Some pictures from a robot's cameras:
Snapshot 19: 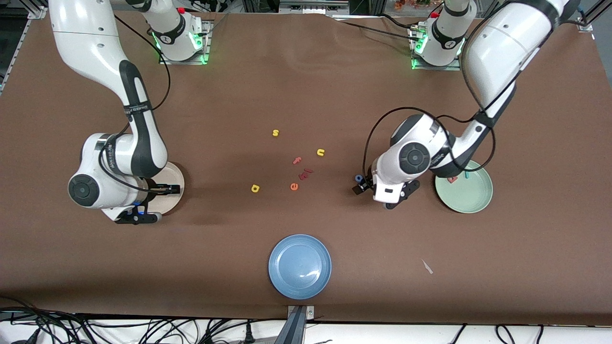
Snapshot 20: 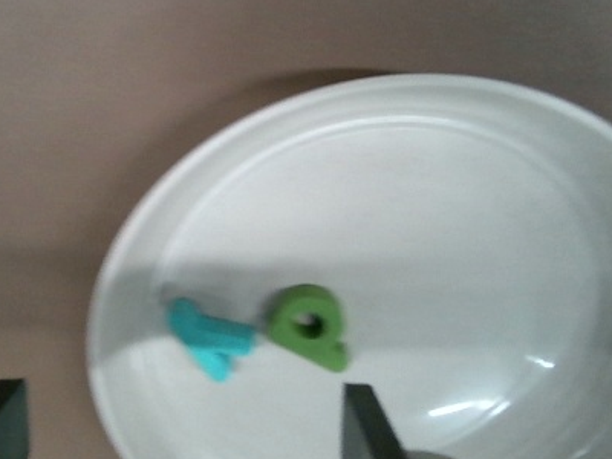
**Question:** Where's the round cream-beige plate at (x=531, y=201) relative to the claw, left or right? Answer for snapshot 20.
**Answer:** Right

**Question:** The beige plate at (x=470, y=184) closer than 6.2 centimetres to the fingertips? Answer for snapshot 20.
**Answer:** No

